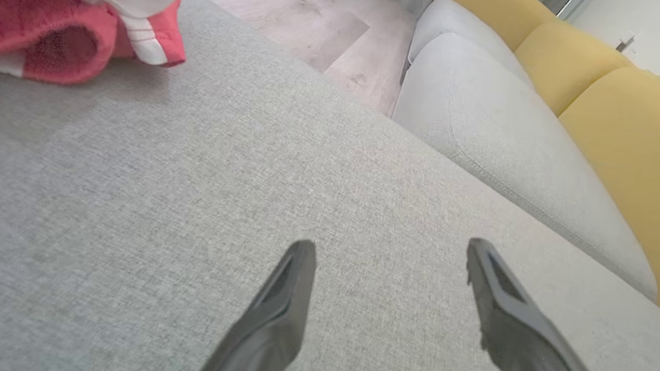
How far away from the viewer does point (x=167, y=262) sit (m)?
0.163 m
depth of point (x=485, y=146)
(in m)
0.612 m
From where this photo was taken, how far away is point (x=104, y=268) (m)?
0.151 m
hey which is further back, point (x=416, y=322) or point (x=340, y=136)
point (x=340, y=136)
